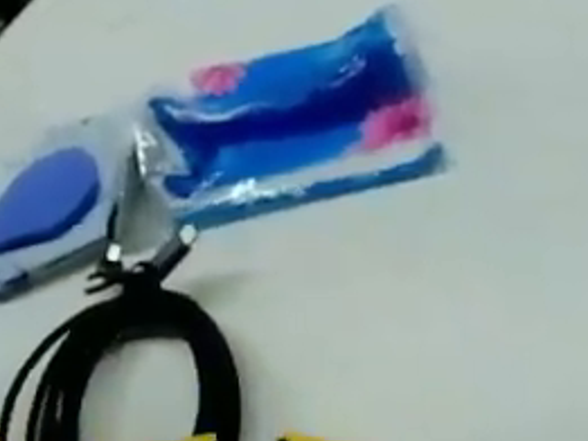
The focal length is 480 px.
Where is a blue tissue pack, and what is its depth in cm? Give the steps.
Position in the image: (264, 133)
Endpoints: (143, 177), (423, 85)
Size in pixels = √((423 - 143)² + (177 - 85)²) = 295 px
True size ≈ 13.8 cm
Distance from the camera = focal length · true size / size in pixels = 480 · 13.8 / 295 = 22.5 cm
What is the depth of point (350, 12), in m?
0.276
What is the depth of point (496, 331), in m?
0.128
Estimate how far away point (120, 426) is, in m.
0.172
